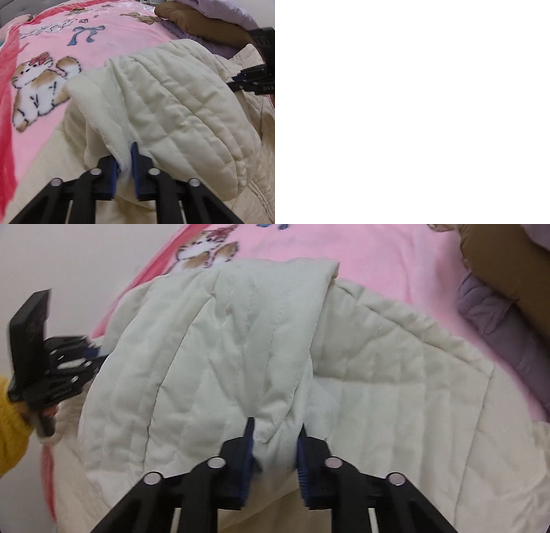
farther from camera (the pink cartoon-cat blanket seen at (107, 38) vs the spot at pixel (176, 56)): The pink cartoon-cat blanket seen at (107, 38).
Euclidean the spot at pixel (96, 128)–the spot at pixel (88, 12): 87.6 centimetres.
the spot at pixel (65, 178) z-depth: 10.7 centimetres.
distance from camera to the spot at pixel (111, 50): 30.2 centimetres.
farther of the spot at pixel (78, 164) and the spot at pixel (88, 12): The spot at pixel (88, 12).
